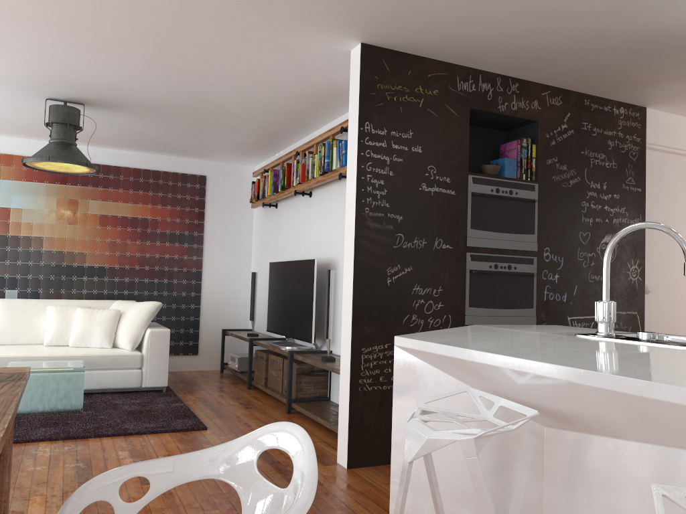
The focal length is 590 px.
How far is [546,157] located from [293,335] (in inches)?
103

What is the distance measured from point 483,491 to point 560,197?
10.5 ft

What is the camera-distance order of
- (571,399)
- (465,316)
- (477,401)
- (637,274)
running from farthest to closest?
(637,274) → (465,316) → (477,401) → (571,399)

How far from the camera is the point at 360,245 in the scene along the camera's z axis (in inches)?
138

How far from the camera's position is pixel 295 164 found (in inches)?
220

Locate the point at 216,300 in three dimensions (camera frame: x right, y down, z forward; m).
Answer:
(-1.52, 0.52, 7.13)

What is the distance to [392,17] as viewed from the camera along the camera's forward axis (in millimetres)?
3202

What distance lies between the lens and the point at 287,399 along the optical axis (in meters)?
4.84

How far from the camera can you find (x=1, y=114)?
540 centimetres

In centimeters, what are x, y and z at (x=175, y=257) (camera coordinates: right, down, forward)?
(-196, 0, 693)

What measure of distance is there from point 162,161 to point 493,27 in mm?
4675

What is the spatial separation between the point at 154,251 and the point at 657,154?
17.0ft

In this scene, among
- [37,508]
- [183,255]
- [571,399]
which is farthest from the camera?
[183,255]

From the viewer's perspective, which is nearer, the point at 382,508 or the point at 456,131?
the point at 382,508

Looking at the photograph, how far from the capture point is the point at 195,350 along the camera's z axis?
6998 millimetres

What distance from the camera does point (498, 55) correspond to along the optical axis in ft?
12.0

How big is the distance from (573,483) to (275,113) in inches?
163

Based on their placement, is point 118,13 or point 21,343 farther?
point 21,343

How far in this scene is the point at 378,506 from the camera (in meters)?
2.84

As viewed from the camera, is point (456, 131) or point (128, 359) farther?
point (128, 359)

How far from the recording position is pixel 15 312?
218 inches

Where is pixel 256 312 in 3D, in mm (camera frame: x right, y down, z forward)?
(-1028, 663, 7040)

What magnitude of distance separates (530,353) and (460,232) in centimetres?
216
